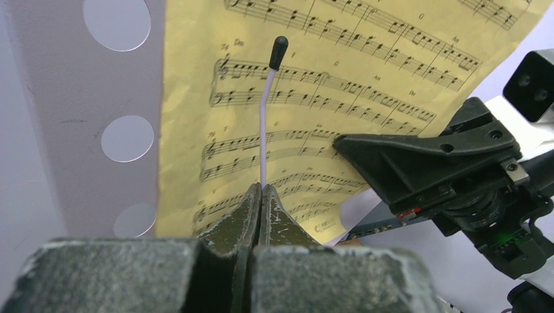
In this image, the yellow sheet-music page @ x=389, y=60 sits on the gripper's right.
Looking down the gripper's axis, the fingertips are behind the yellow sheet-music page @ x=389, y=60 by 67mm.
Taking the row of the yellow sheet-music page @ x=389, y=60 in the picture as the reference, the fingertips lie below it.
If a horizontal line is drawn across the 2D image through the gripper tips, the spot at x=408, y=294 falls below it.
